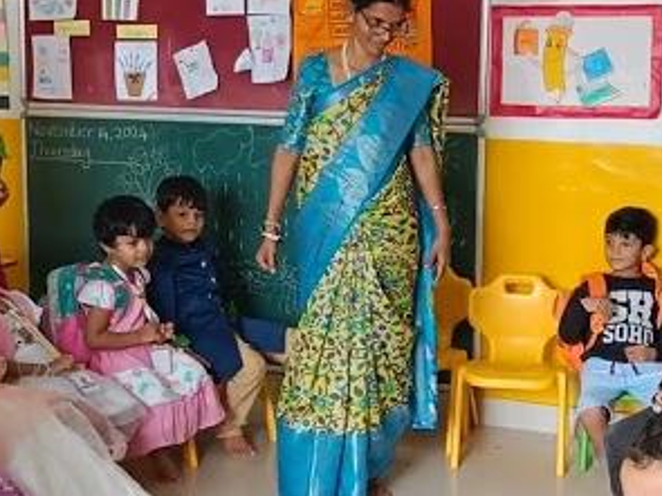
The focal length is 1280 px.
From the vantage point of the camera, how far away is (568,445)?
12.8ft

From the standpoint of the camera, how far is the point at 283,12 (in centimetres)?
436

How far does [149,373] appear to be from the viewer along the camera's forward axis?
145 inches

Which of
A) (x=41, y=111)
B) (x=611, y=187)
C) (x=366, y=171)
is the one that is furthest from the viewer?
(x=41, y=111)

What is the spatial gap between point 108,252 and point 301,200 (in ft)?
2.15

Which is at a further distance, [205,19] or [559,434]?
[205,19]

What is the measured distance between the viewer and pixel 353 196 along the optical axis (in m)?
3.39

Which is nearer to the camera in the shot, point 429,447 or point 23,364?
point 23,364

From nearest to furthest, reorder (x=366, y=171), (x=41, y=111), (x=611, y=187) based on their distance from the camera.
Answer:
(x=366, y=171)
(x=611, y=187)
(x=41, y=111)

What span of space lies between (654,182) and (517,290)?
0.56 m

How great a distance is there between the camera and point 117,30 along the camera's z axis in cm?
466

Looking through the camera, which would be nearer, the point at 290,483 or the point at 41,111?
the point at 290,483

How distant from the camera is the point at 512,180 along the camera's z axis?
4.13 metres

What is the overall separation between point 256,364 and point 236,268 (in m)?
0.57

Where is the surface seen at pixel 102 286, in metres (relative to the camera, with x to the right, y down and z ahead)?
(-0.65, 0.11, 3.67)

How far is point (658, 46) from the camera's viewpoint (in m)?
3.86

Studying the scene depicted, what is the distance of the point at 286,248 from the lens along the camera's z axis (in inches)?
176

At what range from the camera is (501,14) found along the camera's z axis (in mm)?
4057

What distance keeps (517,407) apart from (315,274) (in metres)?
1.15

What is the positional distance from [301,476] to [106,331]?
2.34ft

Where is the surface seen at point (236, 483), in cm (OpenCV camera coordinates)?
(-27, 69, 373)

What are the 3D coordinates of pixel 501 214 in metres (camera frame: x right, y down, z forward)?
(0.56, -0.11, 4.17)

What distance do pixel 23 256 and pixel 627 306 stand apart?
2.42 meters
